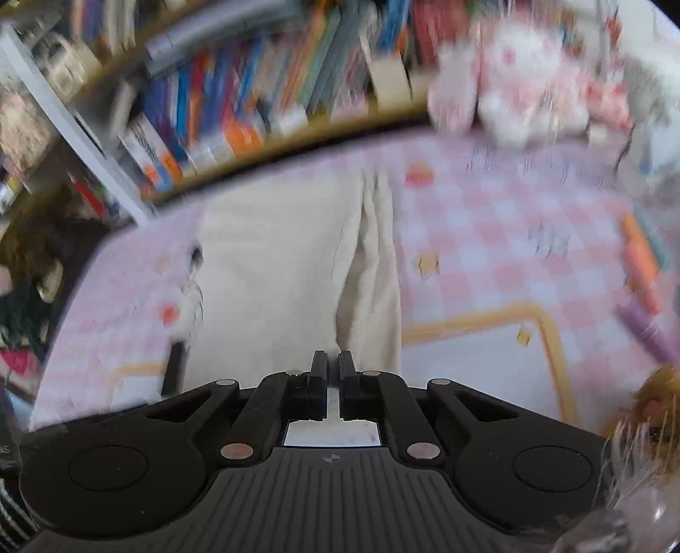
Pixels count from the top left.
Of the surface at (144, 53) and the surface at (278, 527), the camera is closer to the surface at (278, 527).
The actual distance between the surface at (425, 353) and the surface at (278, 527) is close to 22 cm.
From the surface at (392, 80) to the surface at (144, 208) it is 55 cm.
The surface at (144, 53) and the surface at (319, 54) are 33 cm apart.
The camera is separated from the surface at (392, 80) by 40 cm.
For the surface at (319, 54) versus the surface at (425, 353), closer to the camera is the surface at (425, 353).
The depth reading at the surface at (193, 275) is 41 cm.
